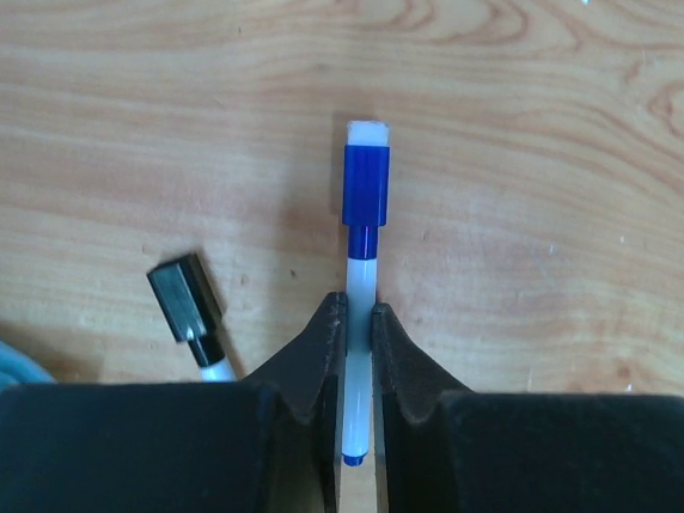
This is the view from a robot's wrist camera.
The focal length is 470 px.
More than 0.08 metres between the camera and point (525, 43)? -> yes
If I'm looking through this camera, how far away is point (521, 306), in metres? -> 0.157 metres
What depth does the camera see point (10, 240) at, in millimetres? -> 142 millimetres
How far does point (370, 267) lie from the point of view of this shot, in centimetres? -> 13.6 centimetres
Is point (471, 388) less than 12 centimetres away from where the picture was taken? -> no
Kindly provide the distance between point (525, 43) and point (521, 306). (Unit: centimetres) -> 8.4 centimetres
